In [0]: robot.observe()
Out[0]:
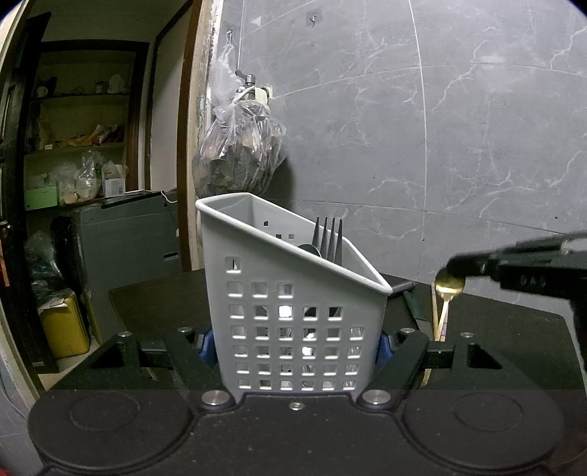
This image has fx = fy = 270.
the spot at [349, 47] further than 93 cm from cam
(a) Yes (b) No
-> b
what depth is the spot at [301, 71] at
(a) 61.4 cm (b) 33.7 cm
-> a
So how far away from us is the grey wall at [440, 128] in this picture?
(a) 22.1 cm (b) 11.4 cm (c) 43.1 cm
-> c
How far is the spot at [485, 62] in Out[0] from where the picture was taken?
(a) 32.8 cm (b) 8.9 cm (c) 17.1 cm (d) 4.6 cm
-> a
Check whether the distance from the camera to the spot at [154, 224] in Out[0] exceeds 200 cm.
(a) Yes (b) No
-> b
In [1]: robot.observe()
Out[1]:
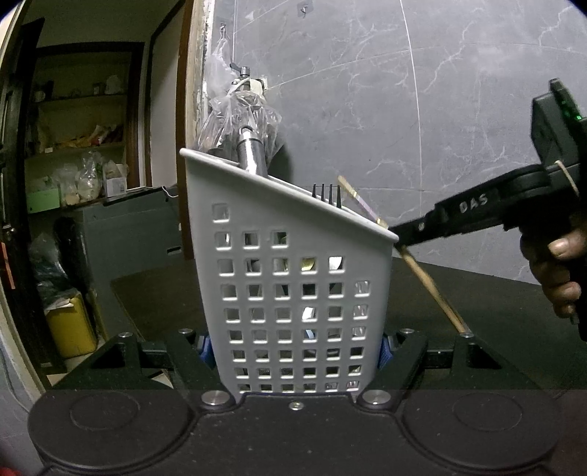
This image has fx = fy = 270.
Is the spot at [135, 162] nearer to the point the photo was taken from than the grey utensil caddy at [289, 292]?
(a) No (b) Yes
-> a
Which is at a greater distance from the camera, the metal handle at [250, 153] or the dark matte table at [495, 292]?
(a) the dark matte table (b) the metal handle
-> b
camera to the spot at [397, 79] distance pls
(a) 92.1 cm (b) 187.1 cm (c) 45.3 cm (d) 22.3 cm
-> c
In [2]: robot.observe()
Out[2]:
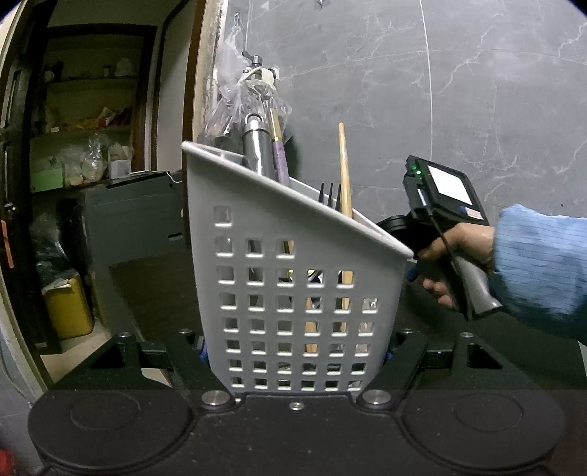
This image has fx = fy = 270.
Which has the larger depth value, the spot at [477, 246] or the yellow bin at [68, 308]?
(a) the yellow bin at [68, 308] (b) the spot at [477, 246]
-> a
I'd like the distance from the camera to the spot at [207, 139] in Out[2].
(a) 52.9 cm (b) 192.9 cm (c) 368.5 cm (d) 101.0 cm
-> a
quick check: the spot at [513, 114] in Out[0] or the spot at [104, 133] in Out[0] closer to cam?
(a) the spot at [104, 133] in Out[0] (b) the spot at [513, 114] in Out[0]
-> b
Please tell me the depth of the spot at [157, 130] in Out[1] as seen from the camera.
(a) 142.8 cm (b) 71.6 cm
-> a
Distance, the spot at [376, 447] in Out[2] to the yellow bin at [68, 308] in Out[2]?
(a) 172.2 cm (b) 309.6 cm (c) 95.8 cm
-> a
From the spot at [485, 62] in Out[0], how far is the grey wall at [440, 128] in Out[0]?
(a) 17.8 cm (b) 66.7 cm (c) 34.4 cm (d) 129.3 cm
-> a
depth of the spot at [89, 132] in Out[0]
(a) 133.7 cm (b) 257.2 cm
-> a
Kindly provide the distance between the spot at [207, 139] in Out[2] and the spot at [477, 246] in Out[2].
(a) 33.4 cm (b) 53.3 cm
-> b
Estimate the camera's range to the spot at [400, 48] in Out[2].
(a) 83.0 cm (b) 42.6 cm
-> b
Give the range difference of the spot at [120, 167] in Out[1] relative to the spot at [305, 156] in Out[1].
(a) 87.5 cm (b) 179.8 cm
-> a
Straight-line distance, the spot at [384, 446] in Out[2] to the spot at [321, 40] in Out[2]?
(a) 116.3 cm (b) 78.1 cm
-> b
